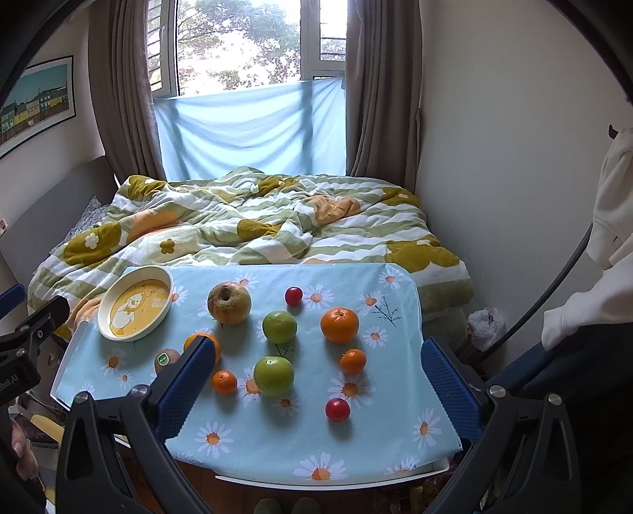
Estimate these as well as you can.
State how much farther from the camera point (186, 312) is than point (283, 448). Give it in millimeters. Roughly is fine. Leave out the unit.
162
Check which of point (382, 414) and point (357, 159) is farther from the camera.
point (357, 159)
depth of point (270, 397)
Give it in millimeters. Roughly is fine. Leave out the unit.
299
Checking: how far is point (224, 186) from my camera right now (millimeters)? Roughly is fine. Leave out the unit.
1225
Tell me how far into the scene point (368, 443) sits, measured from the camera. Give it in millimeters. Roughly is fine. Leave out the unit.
247
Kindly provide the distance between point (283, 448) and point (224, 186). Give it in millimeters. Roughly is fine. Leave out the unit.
1290
